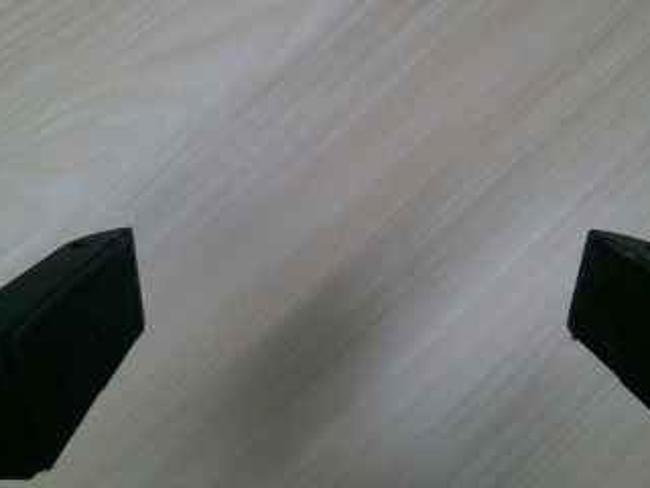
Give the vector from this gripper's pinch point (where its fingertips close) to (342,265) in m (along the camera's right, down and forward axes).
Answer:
(-0.004, 0.006, 0.049)

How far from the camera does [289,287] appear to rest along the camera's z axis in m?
0.158

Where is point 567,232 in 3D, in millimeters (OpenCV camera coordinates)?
(94, -4, 169)

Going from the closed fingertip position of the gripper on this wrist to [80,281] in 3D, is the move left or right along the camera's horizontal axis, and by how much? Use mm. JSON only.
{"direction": "left", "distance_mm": 51}

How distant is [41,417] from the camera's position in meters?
0.065

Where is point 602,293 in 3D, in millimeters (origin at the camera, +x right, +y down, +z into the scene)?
(51, 9, 81)

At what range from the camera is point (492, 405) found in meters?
0.157

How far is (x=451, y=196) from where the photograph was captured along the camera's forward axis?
6.62 inches

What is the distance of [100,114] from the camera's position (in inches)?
6.42

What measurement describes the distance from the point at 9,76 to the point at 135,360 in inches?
4.55

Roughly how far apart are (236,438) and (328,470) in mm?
33

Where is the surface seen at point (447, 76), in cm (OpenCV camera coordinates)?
(4.9, -6.7, 17.6)

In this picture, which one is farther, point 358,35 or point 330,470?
point 358,35

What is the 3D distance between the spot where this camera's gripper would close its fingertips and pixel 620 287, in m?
0.055

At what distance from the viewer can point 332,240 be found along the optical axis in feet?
0.532

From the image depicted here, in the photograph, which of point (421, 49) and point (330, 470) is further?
point (421, 49)

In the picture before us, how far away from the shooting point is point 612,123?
0.586 ft

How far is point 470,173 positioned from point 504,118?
28 mm

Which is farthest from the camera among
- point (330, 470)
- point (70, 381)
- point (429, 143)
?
point (429, 143)

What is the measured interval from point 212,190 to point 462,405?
0.119 metres

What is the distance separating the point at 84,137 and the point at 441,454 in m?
0.171

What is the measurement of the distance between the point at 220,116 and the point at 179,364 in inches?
3.60

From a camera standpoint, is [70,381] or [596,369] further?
[596,369]

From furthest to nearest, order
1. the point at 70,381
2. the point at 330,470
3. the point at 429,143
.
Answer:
1. the point at 429,143
2. the point at 330,470
3. the point at 70,381

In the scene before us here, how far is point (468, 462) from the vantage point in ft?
0.502

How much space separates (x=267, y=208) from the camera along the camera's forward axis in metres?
0.162

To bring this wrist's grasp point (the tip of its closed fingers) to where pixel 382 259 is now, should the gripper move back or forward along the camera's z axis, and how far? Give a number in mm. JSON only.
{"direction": "forward", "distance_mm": 51}
